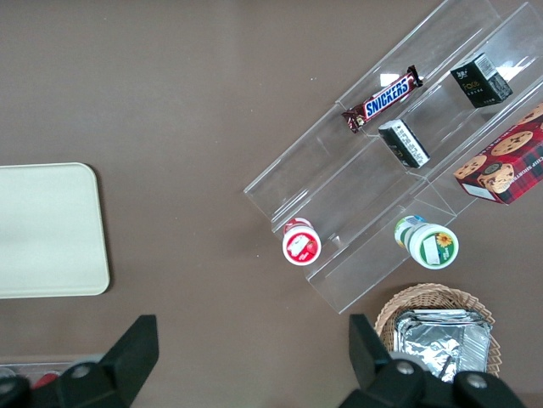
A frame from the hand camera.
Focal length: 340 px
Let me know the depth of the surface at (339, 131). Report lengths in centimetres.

The camera is 59.2 centimetres from the surface at (339, 131).

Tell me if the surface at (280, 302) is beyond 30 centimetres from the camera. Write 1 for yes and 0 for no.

1

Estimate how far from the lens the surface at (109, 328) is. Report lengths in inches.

Somewhere near 26.3 inches.

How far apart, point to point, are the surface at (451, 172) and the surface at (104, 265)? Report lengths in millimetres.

619 millimetres or so.

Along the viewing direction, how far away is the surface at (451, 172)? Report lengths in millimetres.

Around 494 millimetres.

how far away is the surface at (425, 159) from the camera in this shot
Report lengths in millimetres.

Depth: 438 millimetres.

